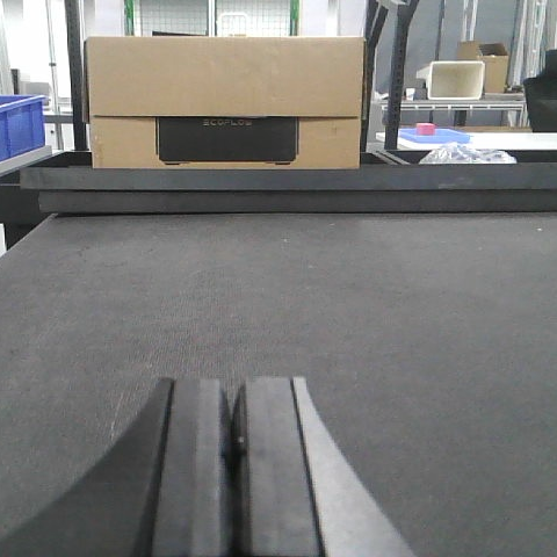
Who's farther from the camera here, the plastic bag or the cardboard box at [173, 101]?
the plastic bag
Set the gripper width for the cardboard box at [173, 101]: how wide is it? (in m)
roughly 0.21 m
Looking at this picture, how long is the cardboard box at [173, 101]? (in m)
roughly 0.45 m
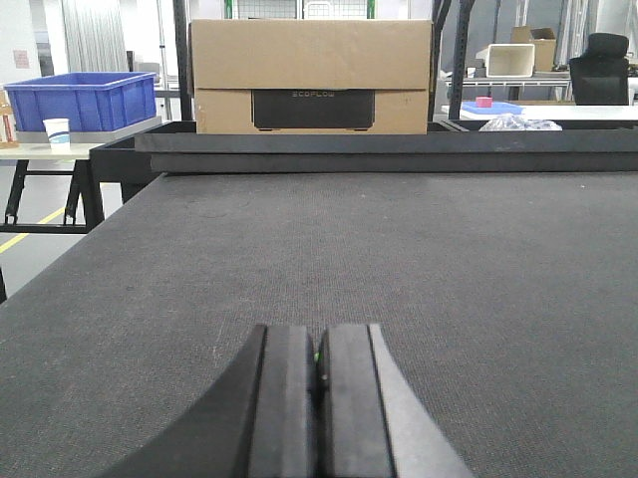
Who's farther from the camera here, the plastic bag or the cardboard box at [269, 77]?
the plastic bag
